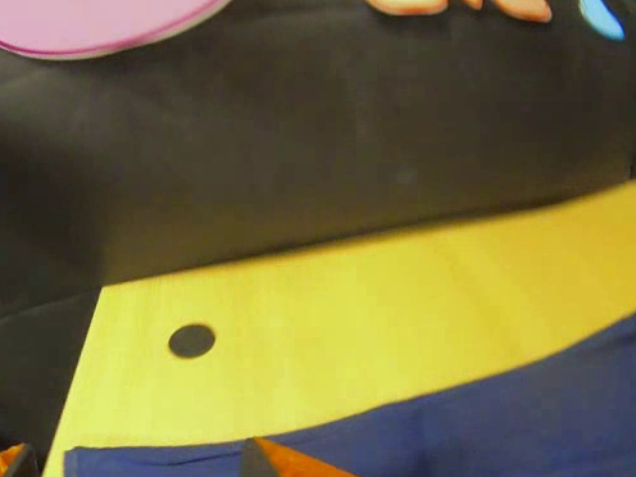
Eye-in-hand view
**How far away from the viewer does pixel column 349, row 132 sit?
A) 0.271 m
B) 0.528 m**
B

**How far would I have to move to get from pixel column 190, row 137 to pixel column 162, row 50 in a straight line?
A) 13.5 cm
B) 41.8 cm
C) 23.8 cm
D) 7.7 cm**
A

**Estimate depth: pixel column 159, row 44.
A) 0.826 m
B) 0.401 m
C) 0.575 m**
B

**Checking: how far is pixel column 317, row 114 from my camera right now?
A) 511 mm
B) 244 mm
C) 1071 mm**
A

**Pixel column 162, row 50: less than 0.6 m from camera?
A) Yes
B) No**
A

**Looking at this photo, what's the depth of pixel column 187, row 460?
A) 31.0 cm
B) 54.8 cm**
A

